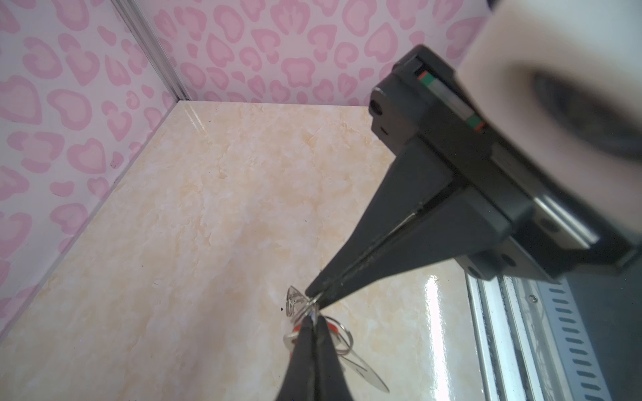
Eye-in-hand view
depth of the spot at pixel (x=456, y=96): 0.086 m
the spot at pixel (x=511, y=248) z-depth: 0.095 m
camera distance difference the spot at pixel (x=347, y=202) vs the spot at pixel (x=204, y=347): 0.100 m
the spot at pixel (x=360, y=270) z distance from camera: 0.094 m
